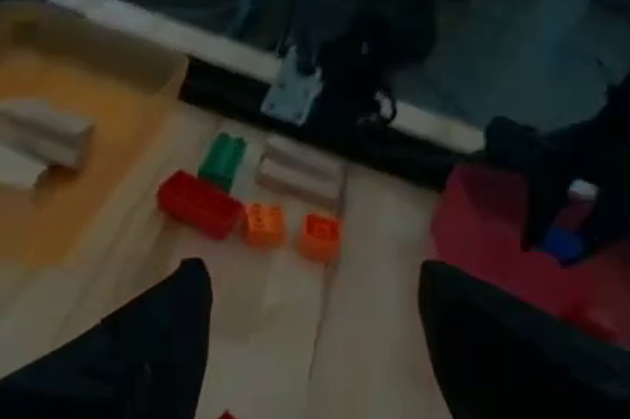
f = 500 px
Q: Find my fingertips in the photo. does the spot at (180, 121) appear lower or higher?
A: higher
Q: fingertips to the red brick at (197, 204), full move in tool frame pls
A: 2.9 inches left; 3.4 inches down; 11.1 inches forward
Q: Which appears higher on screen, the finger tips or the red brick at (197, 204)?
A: the red brick at (197, 204)
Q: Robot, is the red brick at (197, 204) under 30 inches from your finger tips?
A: yes
